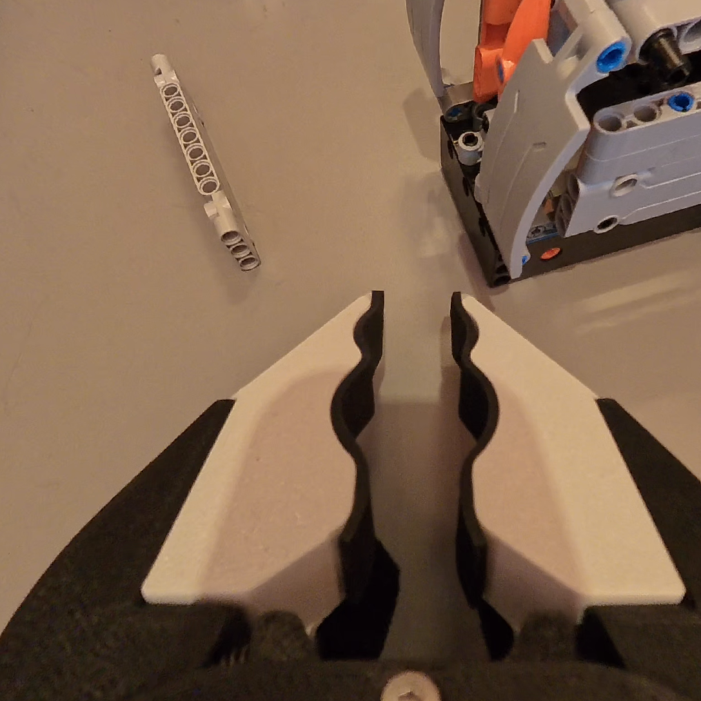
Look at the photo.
Q1. what's the real distance pixel (460,255) to pixel (497,680)
A. 27 cm
B. 15 cm
A1. B

Q2. what's the real distance pixel (335,450) to pixel (564,667)
A. 2 cm
B. 4 cm
A2. B

Q3. what's the real distance pixel (161,275) to pixel (73,658)
A. 6 cm
B. 16 cm
C. 9 cm
A3. B

Q4. Report the depth value at pixel (497,680).
A. 5 cm
B. 3 cm
A4. A

Q5. Please tell me the depth of pixel (161,275) as seen from the camera.
A. 42 cm
B. 20 cm
A5. B

Q6. I need to know which is nearer the camera, pixel (335,450) or pixel (73,658).
A. pixel (335,450)
B. pixel (73,658)
A6. B

Q7. What distance separates pixel (260,85) from the camera?
A. 23 cm
B. 12 cm
C. 6 cm
D. 3 cm
A7. A

Q8. Depth estimate for pixel (564,667), please. No need to be exact.
A8. 5 cm

